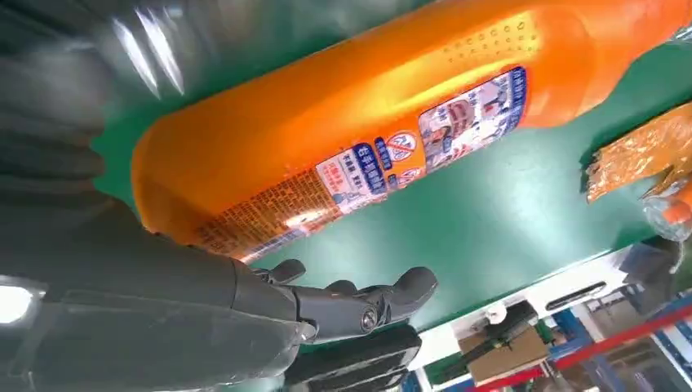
### depth from camera for the spot at pixel 411,193
In cm, please.
31.0 cm.

### depth from camera for the spot at pixel 293,37
In cm, please.
16.5 cm.

### depth from camera for the spot at pixel 519,308
In cm, please.
81.4 cm.

### depth from camera for the spot at pixel 175,21
In cm, please.
14.5 cm.

### depth from camera for the spot at pixel 530,376
In cm, please.
194.2 cm.

### depth from camera for the spot at pixel 129,100
In cm, please.
16.6 cm.

### Say the depth of the spot at pixel 561,355. In cm, please.
194.0 cm.

